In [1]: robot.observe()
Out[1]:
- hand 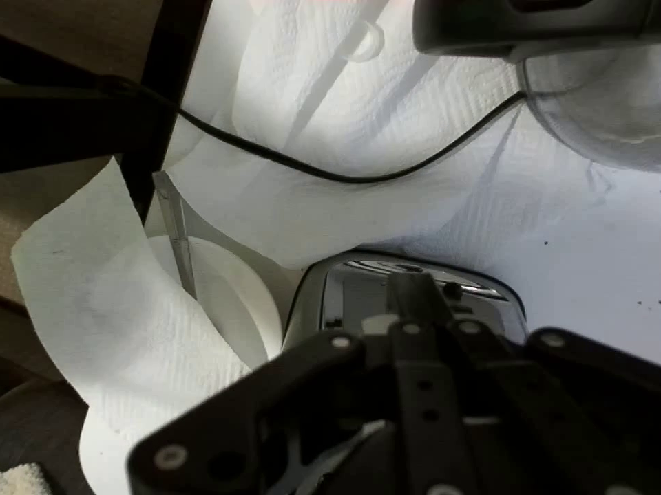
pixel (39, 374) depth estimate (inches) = 44.1
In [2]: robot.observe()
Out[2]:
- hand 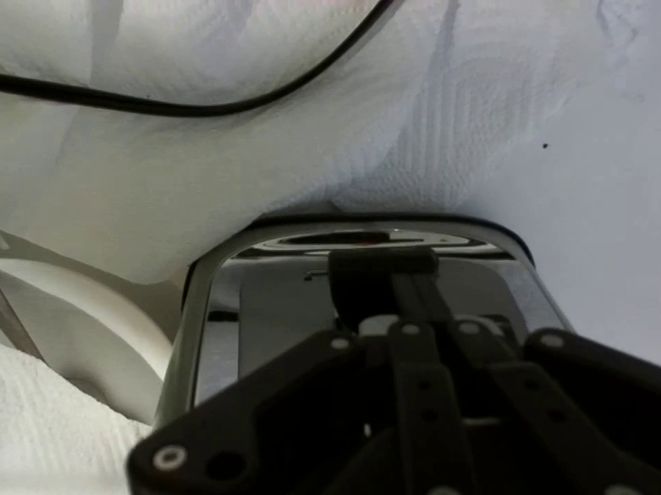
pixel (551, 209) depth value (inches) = 10.5
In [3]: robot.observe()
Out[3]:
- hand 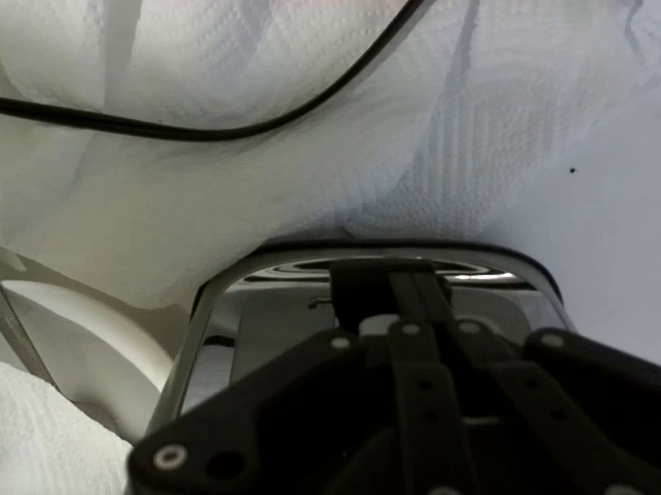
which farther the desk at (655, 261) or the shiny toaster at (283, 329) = desk
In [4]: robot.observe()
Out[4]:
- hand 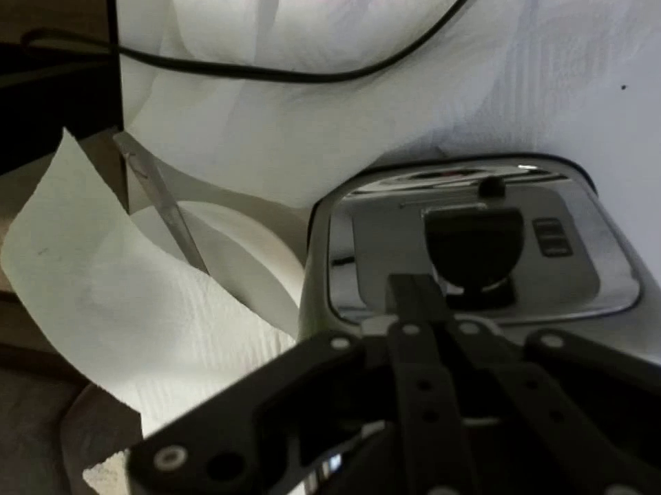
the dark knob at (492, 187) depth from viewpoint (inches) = 10.3
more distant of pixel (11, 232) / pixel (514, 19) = pixel (11, 232)
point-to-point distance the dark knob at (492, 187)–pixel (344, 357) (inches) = 7.0
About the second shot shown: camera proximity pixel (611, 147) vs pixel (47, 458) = pixel (611, 147)
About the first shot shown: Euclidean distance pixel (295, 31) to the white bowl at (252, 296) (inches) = 8.3
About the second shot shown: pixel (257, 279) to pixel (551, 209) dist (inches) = 6.2
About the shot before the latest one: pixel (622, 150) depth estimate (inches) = 9.1
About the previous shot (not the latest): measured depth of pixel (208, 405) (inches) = 3.9
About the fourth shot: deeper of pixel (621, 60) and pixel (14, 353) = pixel (14, 353)
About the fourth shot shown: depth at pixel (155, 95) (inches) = 12.4
